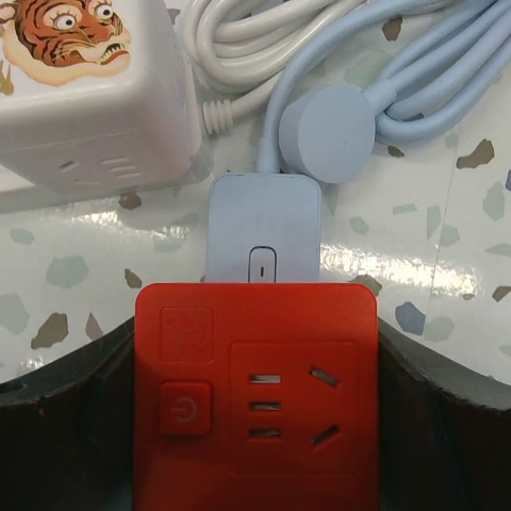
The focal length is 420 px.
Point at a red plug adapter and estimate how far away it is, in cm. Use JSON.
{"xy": [257, 394], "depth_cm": 9.8}
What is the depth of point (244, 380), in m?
0.098
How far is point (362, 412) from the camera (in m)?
0.099
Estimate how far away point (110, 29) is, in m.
0.100
